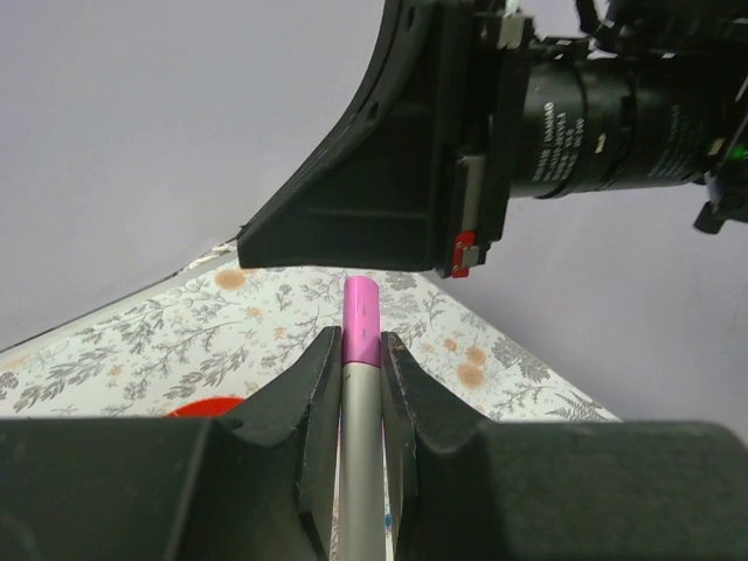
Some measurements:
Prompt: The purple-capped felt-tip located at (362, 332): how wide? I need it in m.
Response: Approximately 0.011 m.

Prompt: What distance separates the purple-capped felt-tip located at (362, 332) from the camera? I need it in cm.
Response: 14.1 cm from the camera.

